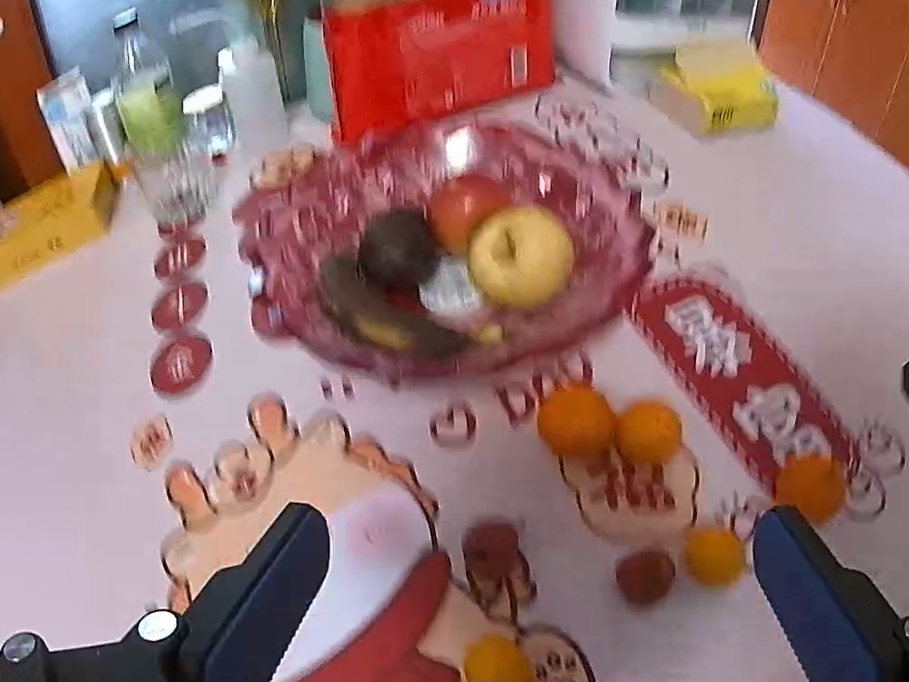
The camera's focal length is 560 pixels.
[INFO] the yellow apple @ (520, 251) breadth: 7 centimeters.
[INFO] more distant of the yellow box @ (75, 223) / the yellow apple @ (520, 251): The yellow box.
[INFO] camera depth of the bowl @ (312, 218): 39 centimeters.
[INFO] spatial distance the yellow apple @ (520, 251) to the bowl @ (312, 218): 17 centimeters.
